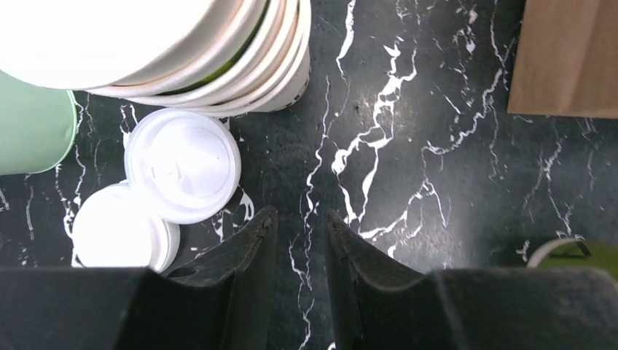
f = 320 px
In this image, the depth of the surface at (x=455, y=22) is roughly 9.3 inches.
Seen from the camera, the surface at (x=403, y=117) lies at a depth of 9.8 inches.
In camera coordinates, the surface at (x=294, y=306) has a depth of 10.9 inches.
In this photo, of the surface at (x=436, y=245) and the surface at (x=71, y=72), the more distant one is the surface at (x=436, y=245).
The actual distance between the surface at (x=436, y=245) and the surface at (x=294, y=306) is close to 5.2 inches.
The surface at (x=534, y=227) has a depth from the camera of 9.5 inches.
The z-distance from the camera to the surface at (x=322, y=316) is 10.8 inches.
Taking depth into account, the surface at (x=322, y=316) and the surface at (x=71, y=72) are 10.2 inches apart.
